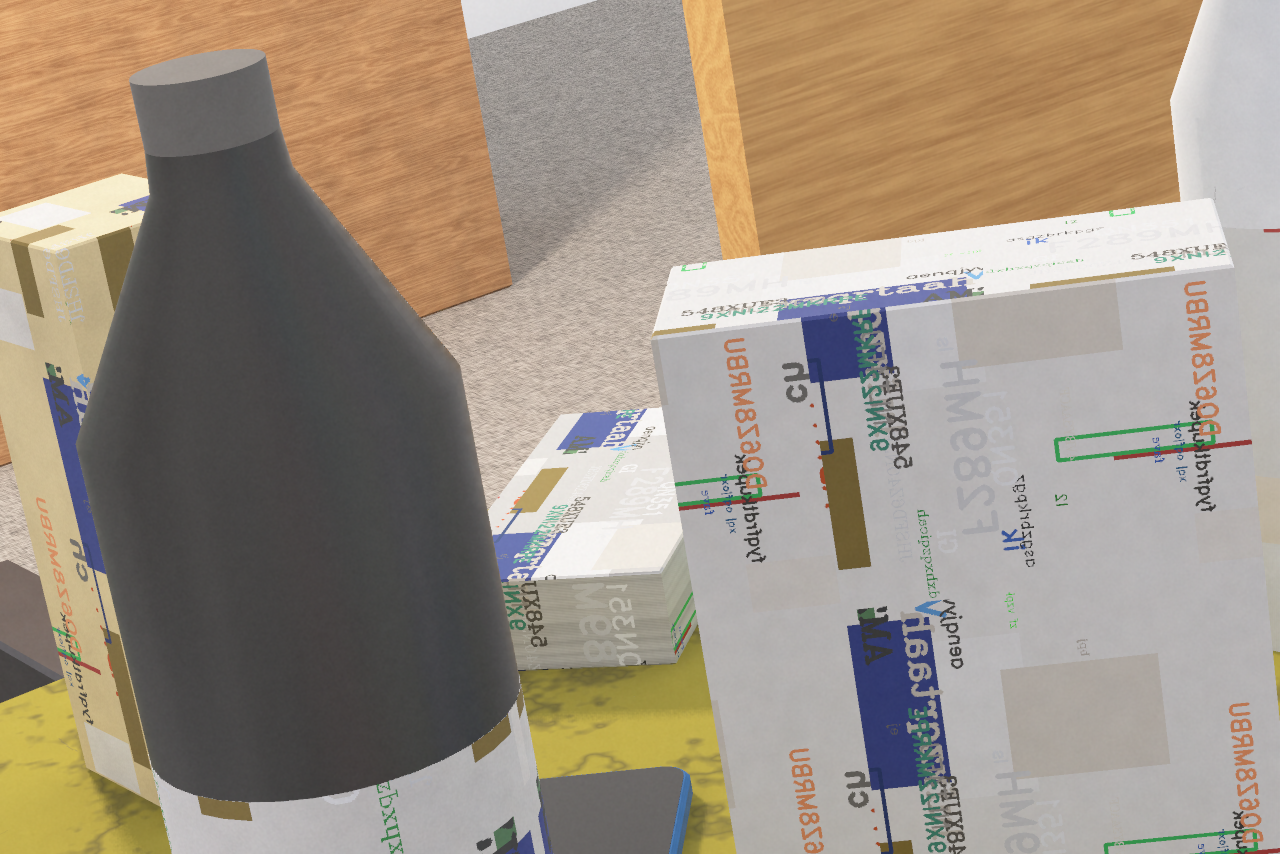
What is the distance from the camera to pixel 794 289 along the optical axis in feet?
2.567

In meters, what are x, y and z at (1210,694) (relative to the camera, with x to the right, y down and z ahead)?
(0.148, 0.070, 0.783)

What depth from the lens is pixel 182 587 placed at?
2.137 feet

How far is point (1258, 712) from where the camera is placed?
783 mm

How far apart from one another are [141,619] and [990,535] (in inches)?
8.99

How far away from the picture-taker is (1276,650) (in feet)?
3.336

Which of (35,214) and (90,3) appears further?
(90,3)

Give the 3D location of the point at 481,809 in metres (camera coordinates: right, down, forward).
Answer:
(-0.036, 0.086, 0.680)

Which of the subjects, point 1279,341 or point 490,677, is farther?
point 1279,341

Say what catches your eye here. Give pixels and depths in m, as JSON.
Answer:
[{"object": "bottle", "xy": [295, 515], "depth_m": 0.642}]

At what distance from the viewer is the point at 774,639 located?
0.789 m

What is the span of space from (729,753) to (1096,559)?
0.365ft

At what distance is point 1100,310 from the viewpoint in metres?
0.750

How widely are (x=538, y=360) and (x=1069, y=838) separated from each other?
3310 mm

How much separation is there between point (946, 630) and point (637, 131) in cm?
450.7

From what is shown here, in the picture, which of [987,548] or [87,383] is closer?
[987,548]

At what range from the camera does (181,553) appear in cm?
64.8

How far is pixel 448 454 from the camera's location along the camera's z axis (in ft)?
2.178
